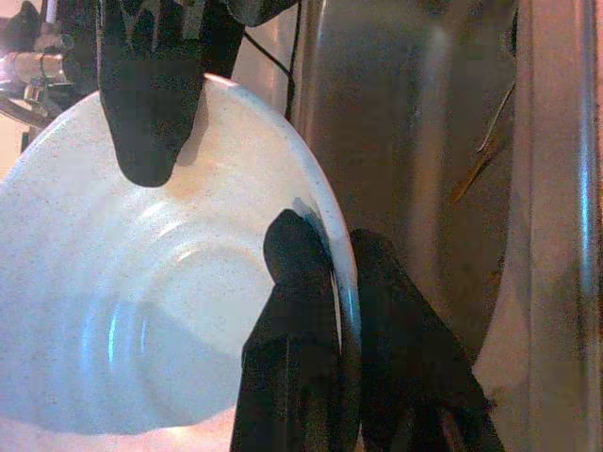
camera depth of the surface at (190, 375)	5.8 in
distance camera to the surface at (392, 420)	2.4 in
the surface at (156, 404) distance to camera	5.9 in
